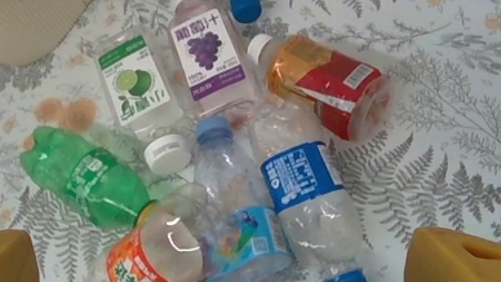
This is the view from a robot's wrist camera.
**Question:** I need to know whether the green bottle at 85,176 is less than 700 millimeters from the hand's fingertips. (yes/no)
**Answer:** yes

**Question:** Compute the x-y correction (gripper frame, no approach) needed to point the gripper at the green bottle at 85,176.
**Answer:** 112 millimeters to the left; 199 millimeters down

